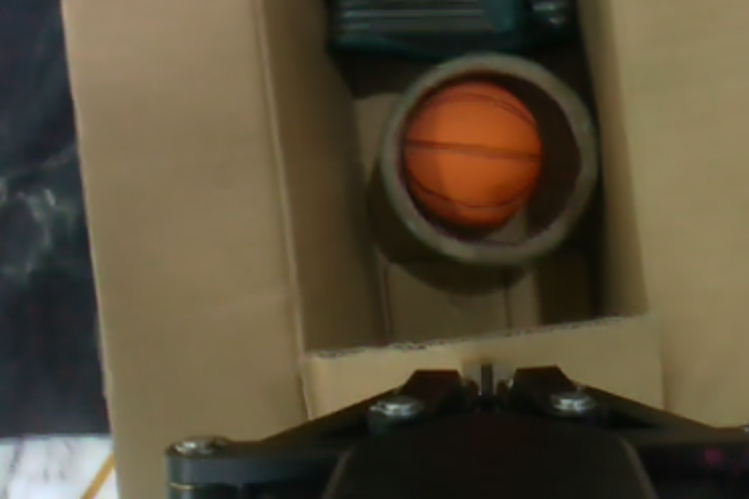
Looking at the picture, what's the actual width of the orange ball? 2 inches
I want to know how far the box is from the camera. 11 inches
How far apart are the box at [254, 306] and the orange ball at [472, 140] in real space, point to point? 5 inches
